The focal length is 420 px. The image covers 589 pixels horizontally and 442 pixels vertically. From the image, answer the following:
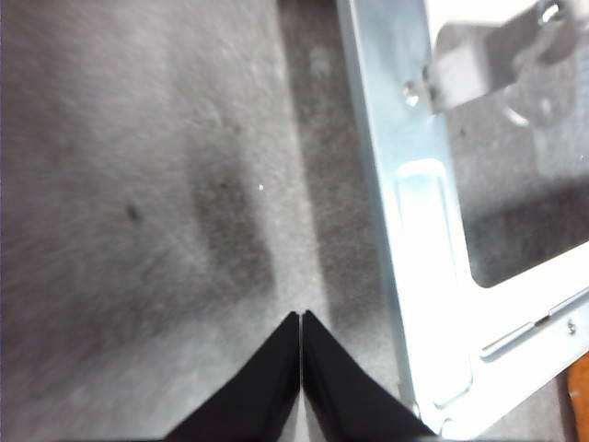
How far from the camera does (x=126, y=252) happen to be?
0.398ft

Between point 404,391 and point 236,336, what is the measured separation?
0.06 meters

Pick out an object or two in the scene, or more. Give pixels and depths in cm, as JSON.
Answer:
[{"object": "oven door", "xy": [414, 238], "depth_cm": 12.2}, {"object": "table", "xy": [138, 183], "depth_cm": 12.4}]

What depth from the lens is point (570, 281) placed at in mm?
167

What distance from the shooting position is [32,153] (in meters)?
0.11

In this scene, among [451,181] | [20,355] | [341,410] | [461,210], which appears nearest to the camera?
[341,410]

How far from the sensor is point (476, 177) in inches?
7.97

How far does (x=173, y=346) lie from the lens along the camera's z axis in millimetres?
127

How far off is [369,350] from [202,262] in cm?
7.7

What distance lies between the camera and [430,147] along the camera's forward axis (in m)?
0.13

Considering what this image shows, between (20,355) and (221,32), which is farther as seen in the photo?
(221,32)

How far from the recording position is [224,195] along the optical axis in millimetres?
137

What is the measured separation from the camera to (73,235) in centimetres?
11.5

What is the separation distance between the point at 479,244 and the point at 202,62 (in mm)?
148

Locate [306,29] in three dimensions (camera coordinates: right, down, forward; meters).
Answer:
(0.002, -0.071, 0.156)

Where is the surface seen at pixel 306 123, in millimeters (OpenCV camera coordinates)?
(2, -36, 155)

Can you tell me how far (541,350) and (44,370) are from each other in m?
0.16
